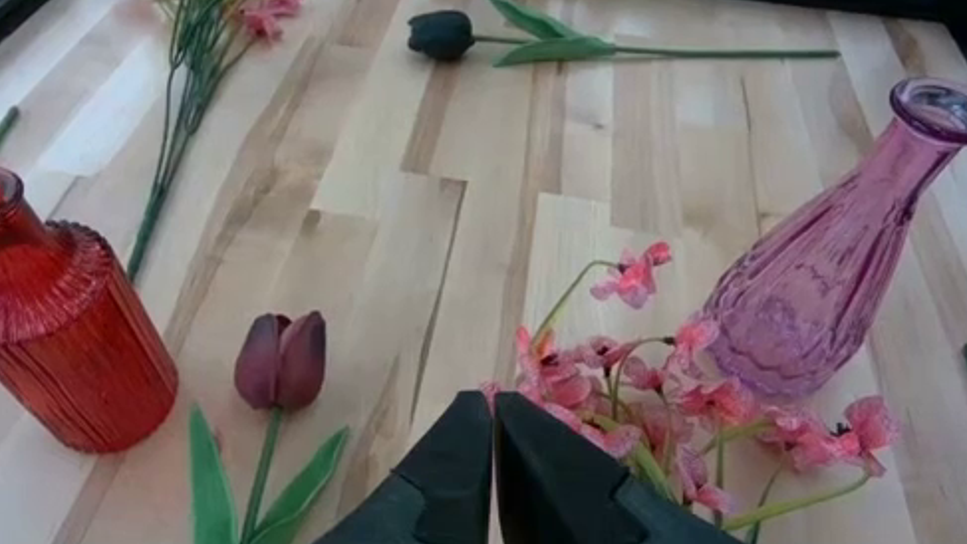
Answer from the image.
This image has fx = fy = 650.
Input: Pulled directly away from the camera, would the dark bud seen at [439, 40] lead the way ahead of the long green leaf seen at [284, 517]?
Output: yes
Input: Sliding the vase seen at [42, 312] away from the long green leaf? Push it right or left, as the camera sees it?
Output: left
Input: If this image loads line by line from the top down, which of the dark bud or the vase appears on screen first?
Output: the dark bud
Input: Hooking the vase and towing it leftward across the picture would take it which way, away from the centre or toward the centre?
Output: away from the centre
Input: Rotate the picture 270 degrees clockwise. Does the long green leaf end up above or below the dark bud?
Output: below
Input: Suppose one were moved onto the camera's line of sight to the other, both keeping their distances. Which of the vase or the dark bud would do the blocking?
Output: the vase
